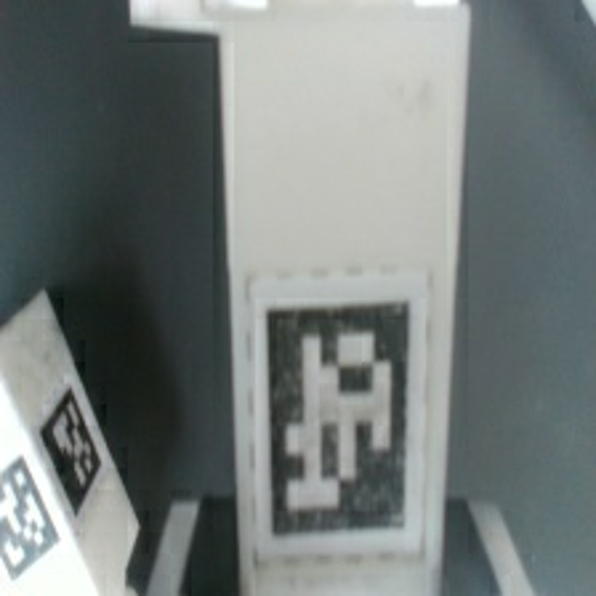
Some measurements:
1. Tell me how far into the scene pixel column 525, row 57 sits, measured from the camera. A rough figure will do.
5 in
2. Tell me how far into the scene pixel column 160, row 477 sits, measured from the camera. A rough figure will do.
7 in
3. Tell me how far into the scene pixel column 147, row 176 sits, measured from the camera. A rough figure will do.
6 in
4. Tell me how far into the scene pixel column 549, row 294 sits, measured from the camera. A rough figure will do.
6 in
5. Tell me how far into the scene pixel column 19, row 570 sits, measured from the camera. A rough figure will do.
5 in
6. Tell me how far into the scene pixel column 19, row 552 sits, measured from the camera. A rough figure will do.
5 in
